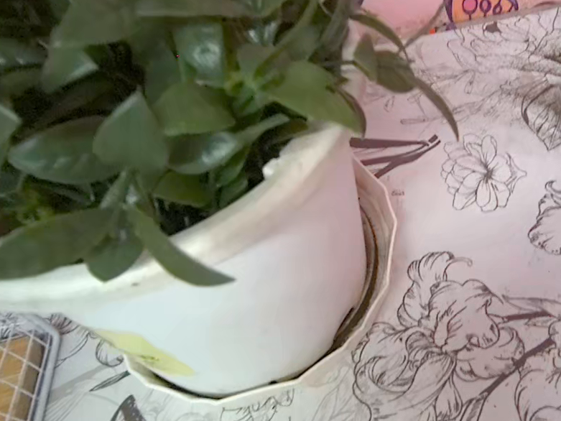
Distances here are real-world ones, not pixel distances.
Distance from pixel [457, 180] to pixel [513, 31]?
165 millimetres

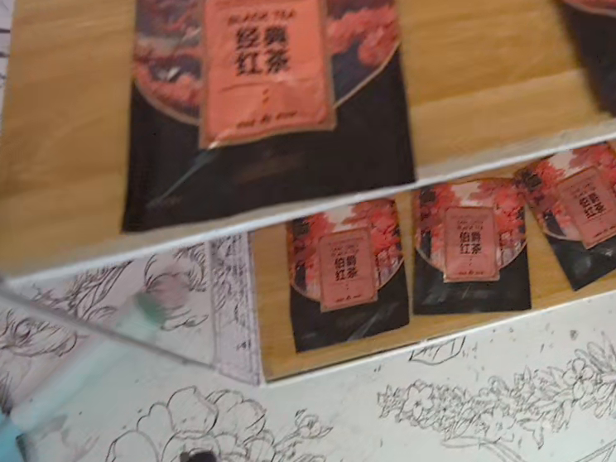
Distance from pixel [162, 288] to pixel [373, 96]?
307 millimetres

